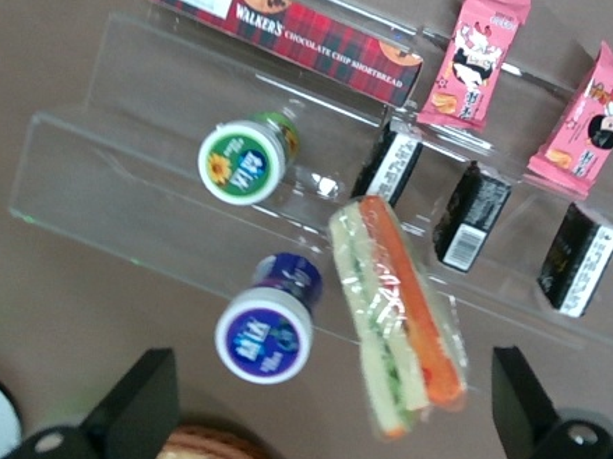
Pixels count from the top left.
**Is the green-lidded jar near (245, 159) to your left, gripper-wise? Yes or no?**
yes

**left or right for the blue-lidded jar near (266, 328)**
left

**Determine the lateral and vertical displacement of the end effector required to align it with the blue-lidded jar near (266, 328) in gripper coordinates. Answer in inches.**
left by 2.1 in, then down by 2.3 in

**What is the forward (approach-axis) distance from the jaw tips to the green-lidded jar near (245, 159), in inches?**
8.0 in

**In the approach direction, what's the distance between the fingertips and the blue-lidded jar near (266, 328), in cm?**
14.9 cm

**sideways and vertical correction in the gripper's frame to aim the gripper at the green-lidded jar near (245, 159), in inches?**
left by 3.0 in, then up by 1.3 in

